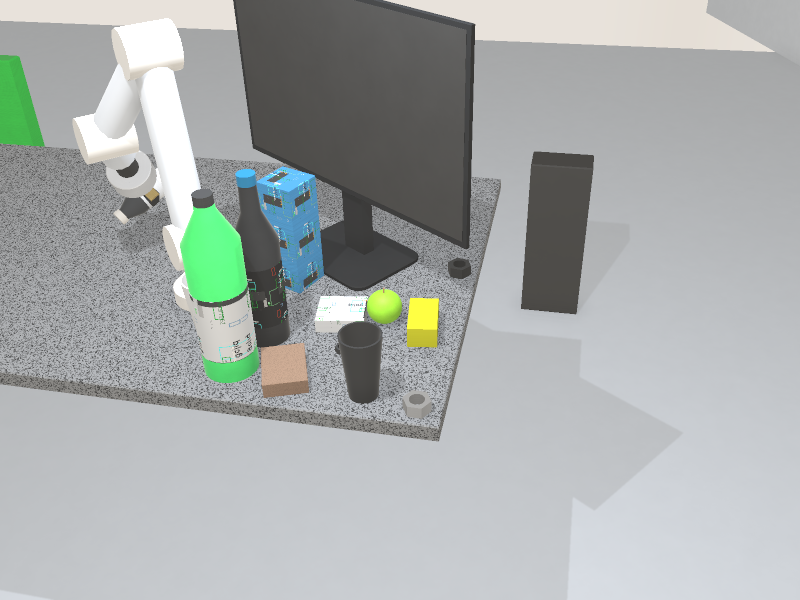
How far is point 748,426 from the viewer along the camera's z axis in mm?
2500

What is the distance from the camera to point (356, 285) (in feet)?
5.001

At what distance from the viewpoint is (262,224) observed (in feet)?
4.227

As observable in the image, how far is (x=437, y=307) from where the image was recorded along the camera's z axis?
1412 millimetres

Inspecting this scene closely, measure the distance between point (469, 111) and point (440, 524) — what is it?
1316 mm

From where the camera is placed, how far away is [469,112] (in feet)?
4.068

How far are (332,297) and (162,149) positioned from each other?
0.375m

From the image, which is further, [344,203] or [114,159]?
[344,203]

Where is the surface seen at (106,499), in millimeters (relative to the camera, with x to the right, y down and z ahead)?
(-815, 554, 2323)

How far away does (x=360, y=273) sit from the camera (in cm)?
155.7

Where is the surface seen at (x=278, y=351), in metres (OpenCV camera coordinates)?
(-0.195, 0.083, 1.341)

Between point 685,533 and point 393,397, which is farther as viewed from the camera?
point 685,533

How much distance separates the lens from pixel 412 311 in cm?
140.4

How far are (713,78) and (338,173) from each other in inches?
159.20

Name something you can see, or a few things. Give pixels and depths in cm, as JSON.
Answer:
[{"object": "bottle", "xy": [219, 292], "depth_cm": 122.5}]

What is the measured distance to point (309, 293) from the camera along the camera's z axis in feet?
5.001

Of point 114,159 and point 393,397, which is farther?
point 114,159

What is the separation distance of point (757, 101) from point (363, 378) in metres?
4.112
